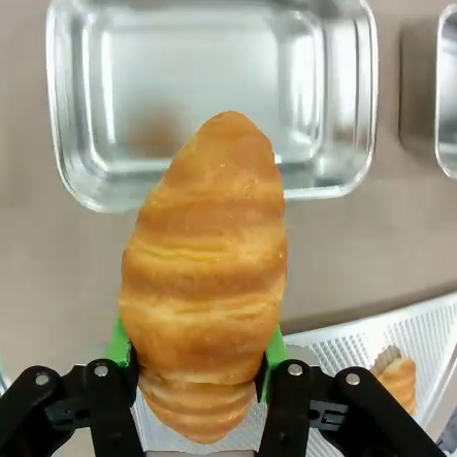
Toward the baking tray near x=159, y=46, the bread near x=205, y=260 must move in the image in this vertical direction: up.
Against the bread near x=205, y=260, in depth from the camera, the baking tray near x=159, y=46 is farther.
